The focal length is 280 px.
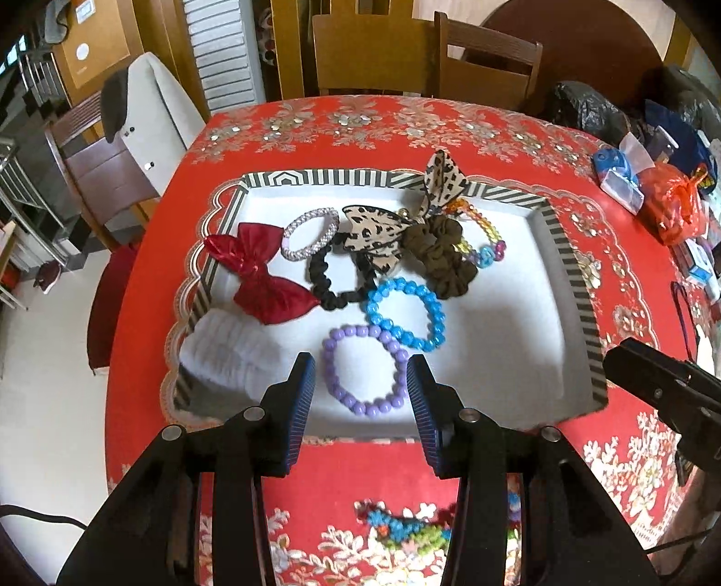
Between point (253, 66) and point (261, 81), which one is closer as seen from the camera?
point (253, 66)

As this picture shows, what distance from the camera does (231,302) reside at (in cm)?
21.7

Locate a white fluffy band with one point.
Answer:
[221,353]

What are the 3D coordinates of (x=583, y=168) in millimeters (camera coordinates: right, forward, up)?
(422, 371, 237)

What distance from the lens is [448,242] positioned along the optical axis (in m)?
0.224

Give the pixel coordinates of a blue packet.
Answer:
(618, 177)

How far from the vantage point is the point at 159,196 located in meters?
0.607

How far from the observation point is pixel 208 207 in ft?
0.911

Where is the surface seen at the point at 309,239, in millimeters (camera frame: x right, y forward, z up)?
(-46, 251, 48)

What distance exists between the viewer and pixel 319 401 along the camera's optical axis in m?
0.186

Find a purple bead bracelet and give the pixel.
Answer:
(366, 369)

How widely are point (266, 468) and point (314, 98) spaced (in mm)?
529

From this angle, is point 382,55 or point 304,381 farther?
point 382,55

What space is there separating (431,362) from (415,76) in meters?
0.871

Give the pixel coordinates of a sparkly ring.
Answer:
(310, 234)

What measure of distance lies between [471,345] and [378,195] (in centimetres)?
16.7

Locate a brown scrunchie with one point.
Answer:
(441, 257)

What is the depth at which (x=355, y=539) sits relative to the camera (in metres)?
0.141

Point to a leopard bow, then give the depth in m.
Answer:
(377, 232), 0.220 m

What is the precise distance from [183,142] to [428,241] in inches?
27.17

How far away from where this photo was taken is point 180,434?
6.3 centimetres

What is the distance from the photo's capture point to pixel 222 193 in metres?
0.287
